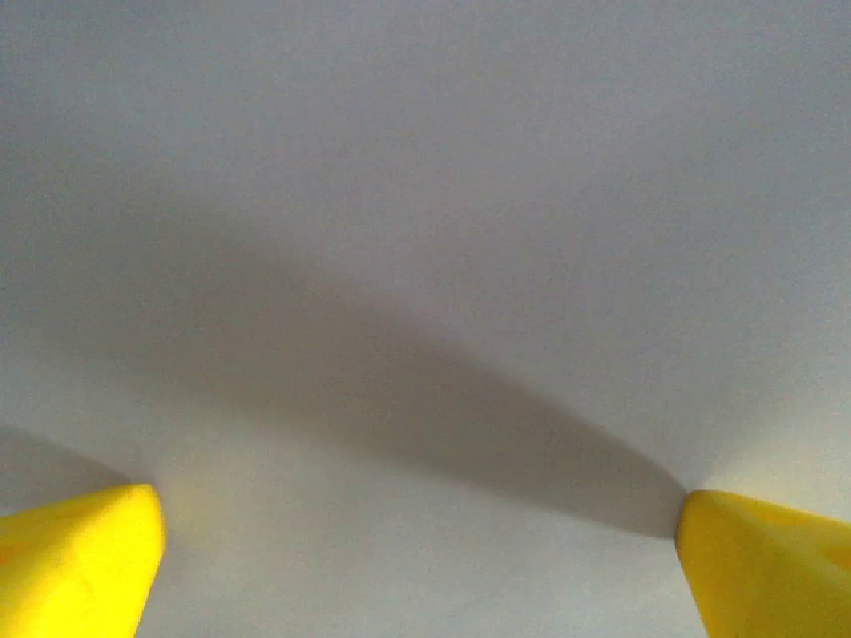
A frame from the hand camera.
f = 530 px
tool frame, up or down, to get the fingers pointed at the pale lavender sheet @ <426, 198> Up
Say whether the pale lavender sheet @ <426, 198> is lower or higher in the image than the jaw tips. Higher
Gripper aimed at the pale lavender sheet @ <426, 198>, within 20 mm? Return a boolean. False
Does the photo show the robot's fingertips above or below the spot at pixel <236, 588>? Above
